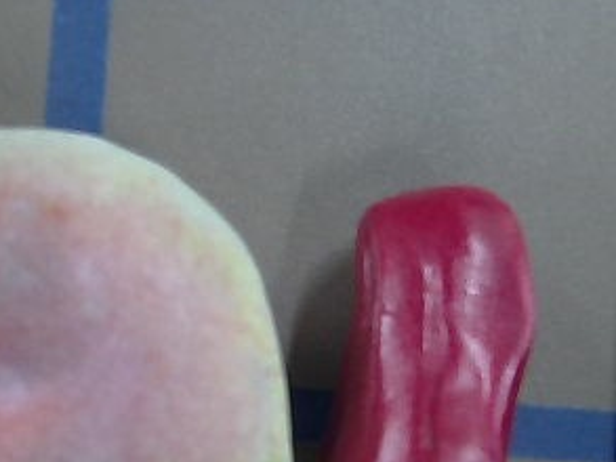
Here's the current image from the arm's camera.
<question>What's the z-distance of the point at (x=76, y=232) from the camera?
a. 4.6 cm
b. 15.9 cm
c. 7.0 cm
d. 10.5 cm</question>
<answer>d. 10.5 cm</answer>
<question>What's the z-distance of the point at (x=440, y=292) from the camera?
a. 8.4 cm
b. 14.8 cm</question>
<answer>b. 14.8 cm</answer>
<question>What's the z-distance of the point at (x=13, y=80) from the camera?
a. 55.0 cm
b. 17.0 cm
c. 30.6 cm
d. 98.7 cm</question>
<answer>b. 17.0 cm</answer>
<question>What's the z-distance of the point at (x=535, y=1) from the camera?
a. 19.1 cm
b. 13.3 cm</question>
<answer>a. 19.1 cm</answer>
<question>What's the z-distance of the point at (x=593, y=337) from the camera?
a. 4.2 cm
b. 11.1 cm
c. 6.8 cm
d. 18.1 cm</question>
<answer>d. 18.1 cm</answer>
<question>What's the z-distance of the point at (x=207, y=450) from the camera?
a. 16.7 cm
b. 6.3 cm
c. 27.0 cm
d. 10.3 cm</question>
<answer>d. 10.3 cm</answer>
<question>How far from the camera would you say the point at (x=26, y=374) is?
a. 18.5 cm
b. 34.7 cm
c. 9.8 cm</question>
<answer>c. 9.8 cm</answer>
<question>Now find how far the point at (x=535, y=1) is from the point at (x=13, y=80).
a. 13.9 cm
b. 6.8 cm
c. 9.7 cm
d. 4.7 cm</question>
<answer>c. 9.7 cm</answer>
